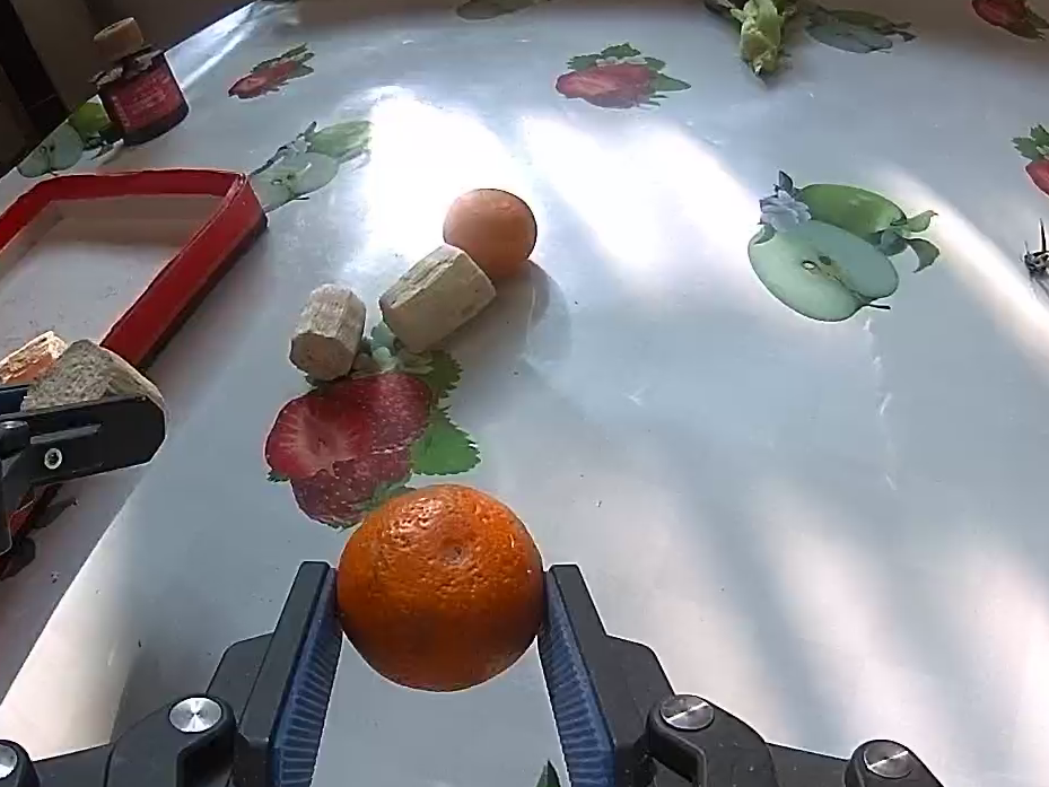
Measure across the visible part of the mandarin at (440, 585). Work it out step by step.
True size ≈ 3.5 cm
Edges: (411, 491), (471, 686)
Size in pixels = √((471 − 411)² + (686 − 491)²) = 204 px
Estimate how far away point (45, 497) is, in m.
0.245
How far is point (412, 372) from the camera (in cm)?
24.1
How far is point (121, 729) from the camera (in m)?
0.176
